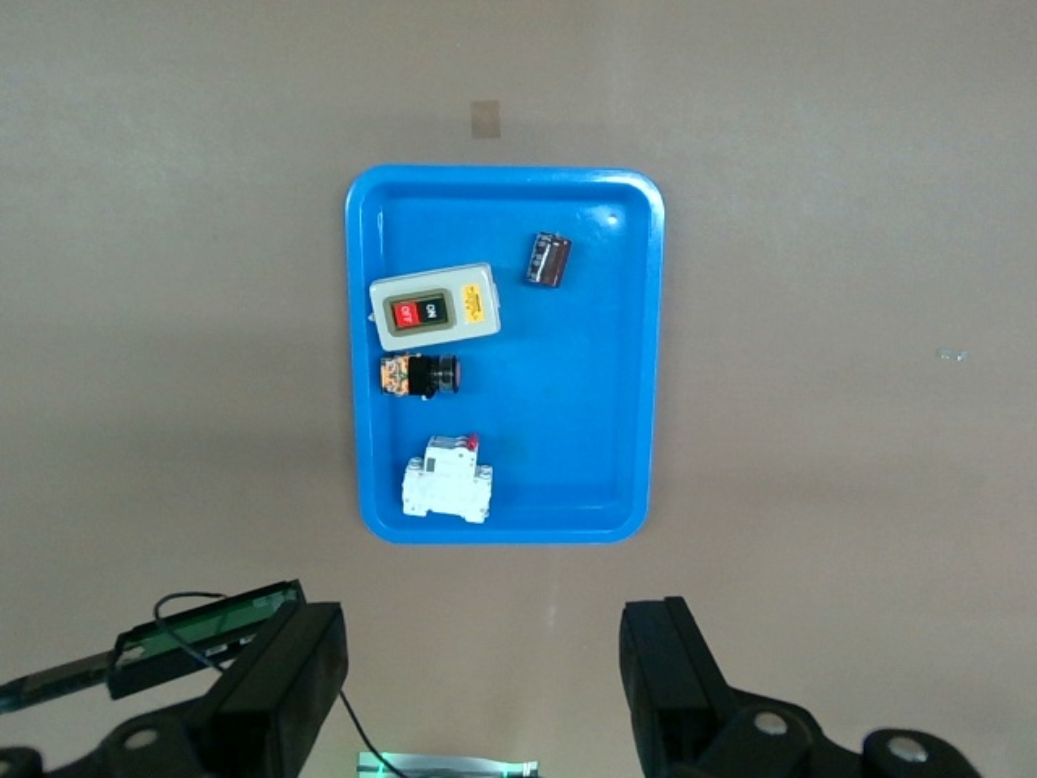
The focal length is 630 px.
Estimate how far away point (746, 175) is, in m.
0.54
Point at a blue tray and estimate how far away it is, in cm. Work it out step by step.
Position in the image: (556, 396)
Edge pixels: (504, 167), (504, 542)
Apparent span = 542 - 167 = 375 px
Actual span ≈ 32.9 cm
Distance = focal length * actual span / apparent span = 630 * 32.9 / 375 = 55.3 cm
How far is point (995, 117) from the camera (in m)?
0.53
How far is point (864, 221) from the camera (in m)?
0.55
